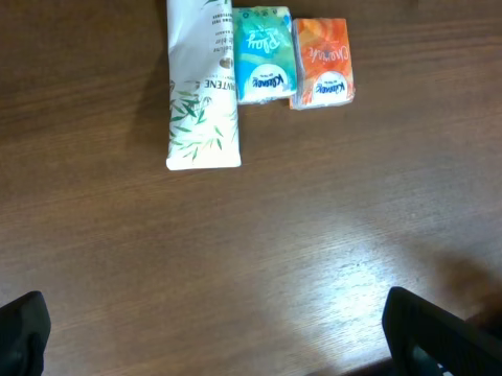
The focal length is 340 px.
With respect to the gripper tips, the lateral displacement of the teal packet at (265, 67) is 3.8 cm to the right.
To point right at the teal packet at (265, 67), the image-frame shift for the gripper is up.
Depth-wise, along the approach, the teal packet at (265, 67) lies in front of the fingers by 22.5 cm.
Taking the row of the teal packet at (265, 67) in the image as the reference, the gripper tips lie below it.
